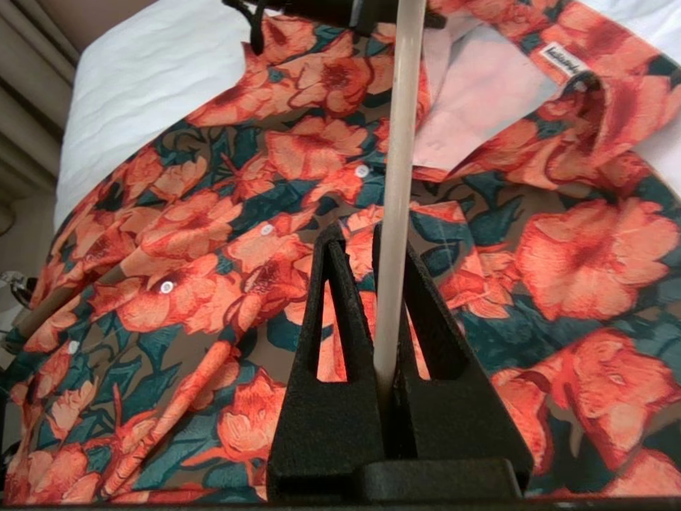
At what distance from the camera does the point at 601,143 appear? Reply in plain English.
Depth: 29.8 cm.
What's the length of the vector from the point at 196,385 to the point at 630,41? Reply in plain English.
It's about 42.8 cm.
Between the point at 259,143 and the point at 607,103, what's closest to the camera? Reply in plain English.
The point at 607,103 sits closer.
